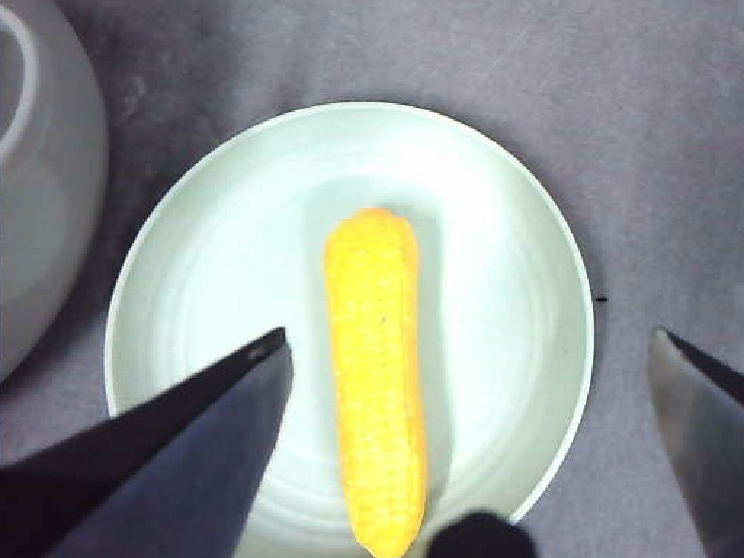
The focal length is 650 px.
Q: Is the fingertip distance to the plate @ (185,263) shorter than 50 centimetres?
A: Yes
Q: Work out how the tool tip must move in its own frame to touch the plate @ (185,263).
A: 12.8 centimetres to the left, 5.4 centimetres down, 15.3 centimetres forward
